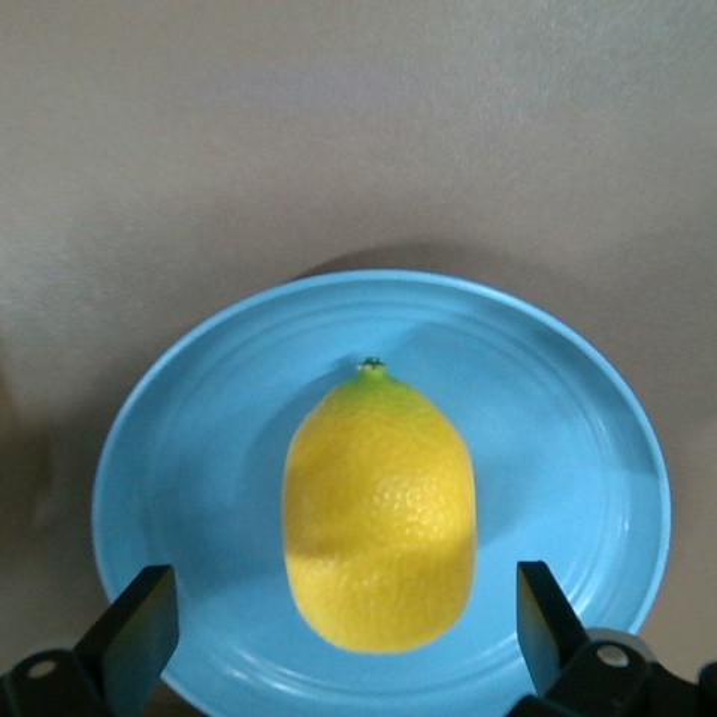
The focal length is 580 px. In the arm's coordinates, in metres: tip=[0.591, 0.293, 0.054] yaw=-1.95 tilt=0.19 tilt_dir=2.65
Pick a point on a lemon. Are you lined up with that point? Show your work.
Lemon: pixel (378, 513)
Going straight down, the gripper lands at: (348, 571)
Offset right in the picture: about 0.009 m
Offset up in the picture: about 0.018 m
Picture right, in the arm's axes = (cos(yaw), sin(yaw)) = (cos(-1.95), sin(-1.95)) = (-0.370, -0.929)
Picture up, in the arm's axes = (-sin(yaw), cos(yaw)) = (0.929, -0.370)
Move = offset right * picture right + offset up * picture up = 0.009 * (-0.370, -0.929) + 0.018 * (0.929, -0.370) = (0.013, -0.015) m
Goal = tip + move = (0.591, 0.293) + (0.013, -0.015) = (0.604, 0.278) m
Length of the move = sqrt(0.013^2 + (-0.015)^2) = 0.01985 m
Lined up (within 0.02 m)? 0.01985 < 0.02, so yes
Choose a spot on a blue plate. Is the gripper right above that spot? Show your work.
Blue plate: pixel (577, 450)
Going straight down, the gripper lands at: (348, 571)
Offset right in the picture: about 0.079 m
Offset up in the picture: about 0.013 m
Picture right, in the arm's axes = (cos(yaw), sin(yaw)) = (cos(-1.95), sin(-1.95)) = (-0.370, -0.929)
Picture up, in the arm's axes = (-sin(yaw), cos(yaw)) = (0.929, -0.370)
Move = offset right * picture right + offset up * picture up = 0.079 * (-0.370, -0.929) + 0.013 * (0.929, -0.370) = (-0.017, -0.078) m
Goal = tip + move = (0.591, 0.293) + (-0.017, -0.078) = (0.574, 0.215) m
Length of the move = sqrt((-0.017)^2 + (-0.078)^2) = 0.080 m
Lined up (within 0.02 m)? 0.080 >= 0.02, so no
